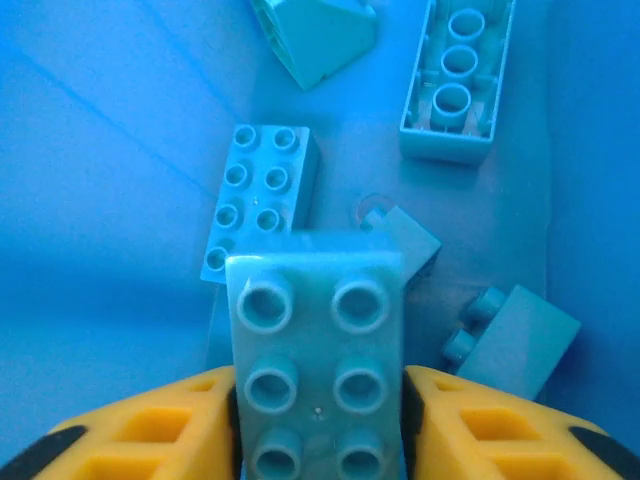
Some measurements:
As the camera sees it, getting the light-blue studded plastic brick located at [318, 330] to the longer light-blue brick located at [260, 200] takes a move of 22 mm to the left, 30 mm up and 71 mm forward.
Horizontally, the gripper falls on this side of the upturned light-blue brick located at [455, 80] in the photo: left
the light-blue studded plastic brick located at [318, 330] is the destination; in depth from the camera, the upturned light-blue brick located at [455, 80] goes closer
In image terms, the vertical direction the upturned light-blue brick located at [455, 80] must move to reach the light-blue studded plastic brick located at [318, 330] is down.
